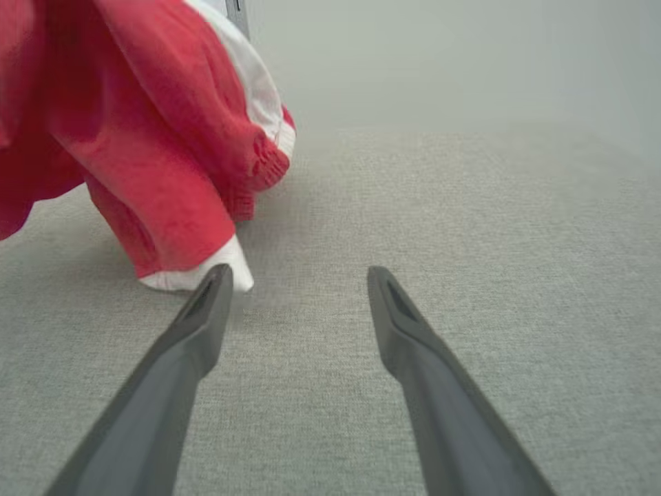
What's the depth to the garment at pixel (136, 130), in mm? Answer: about 142 mm
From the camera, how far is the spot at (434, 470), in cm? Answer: about 6.4 cm
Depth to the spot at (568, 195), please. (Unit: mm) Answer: about 279 mm
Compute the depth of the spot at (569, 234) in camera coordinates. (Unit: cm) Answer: about 24.2 cm
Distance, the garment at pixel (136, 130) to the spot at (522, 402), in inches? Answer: about 8.2 in
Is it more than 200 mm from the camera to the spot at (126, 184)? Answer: no
